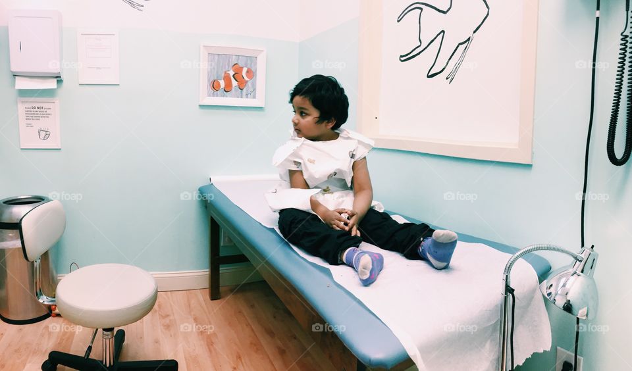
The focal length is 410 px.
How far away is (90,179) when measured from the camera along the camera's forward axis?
2273 millimetres

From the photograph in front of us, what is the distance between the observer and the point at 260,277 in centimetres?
269

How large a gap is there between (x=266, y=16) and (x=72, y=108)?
4.04ft

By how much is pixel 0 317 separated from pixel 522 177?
2.45 meters

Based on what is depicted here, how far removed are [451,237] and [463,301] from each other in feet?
0.59

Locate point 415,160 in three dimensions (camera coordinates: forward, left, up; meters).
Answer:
(1.69, -0.41, 0.10)

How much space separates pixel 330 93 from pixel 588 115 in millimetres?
799

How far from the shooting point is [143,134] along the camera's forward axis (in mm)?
2330

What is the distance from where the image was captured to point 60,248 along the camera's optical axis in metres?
2.27

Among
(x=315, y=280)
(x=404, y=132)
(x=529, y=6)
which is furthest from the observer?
(x=404, y=132)

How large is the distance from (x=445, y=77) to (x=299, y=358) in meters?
1.32

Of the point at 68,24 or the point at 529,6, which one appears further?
the point at 68,24

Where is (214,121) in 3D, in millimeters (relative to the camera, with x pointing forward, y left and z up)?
(2461, 614, 388)

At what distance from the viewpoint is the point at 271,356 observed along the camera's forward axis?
1791 millimetres

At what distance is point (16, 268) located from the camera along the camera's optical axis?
2.02 m

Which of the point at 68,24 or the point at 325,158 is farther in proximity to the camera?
the point at 68,24

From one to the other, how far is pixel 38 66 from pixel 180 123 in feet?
2.38

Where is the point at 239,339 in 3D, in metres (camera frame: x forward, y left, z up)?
(1.92, 0.36, -0.73)

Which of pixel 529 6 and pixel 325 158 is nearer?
pixel 529 6

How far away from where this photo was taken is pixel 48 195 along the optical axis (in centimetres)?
222

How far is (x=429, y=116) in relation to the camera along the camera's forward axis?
1.64m

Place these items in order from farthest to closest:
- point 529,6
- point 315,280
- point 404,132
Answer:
point 404,132 > point 529,6 > point 315,280

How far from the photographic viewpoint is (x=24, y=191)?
2180 millimetres
